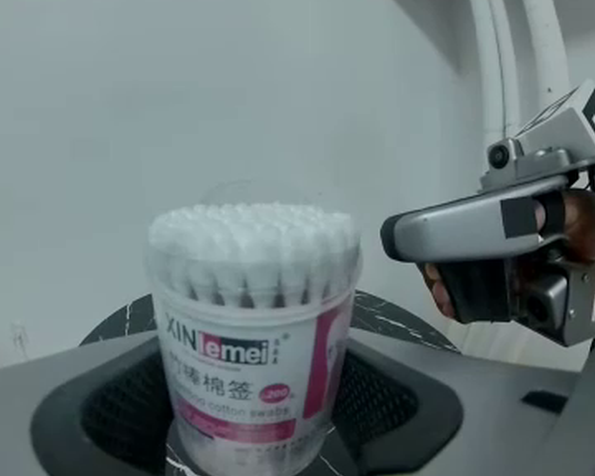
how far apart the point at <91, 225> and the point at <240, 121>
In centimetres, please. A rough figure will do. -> 64 centimetres.
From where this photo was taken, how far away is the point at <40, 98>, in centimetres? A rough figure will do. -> 51 centimetres.
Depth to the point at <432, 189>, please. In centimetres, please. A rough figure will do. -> 107 centimetres.
